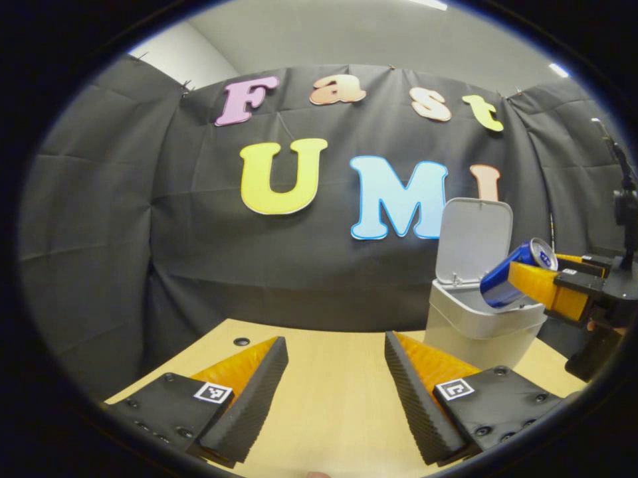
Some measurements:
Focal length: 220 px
is the surface at (x=430, y=257) further away than 400 mm from cam
Return a boolean.
=> True
distance the surface at (x=319, y=315) and the surface at (x=430, y=257)
(in millimeters)
=> 478
Need depth of the surface at (x=292, y=390) from the camera. (in millimeters)
=> 403
Estimate the distance between the camera and the surface at (x=189, y=318). (in millimeters)
=> 805
What's the depth of the surface at (x=478, y=174) in this frame in millimeters?
=> 715
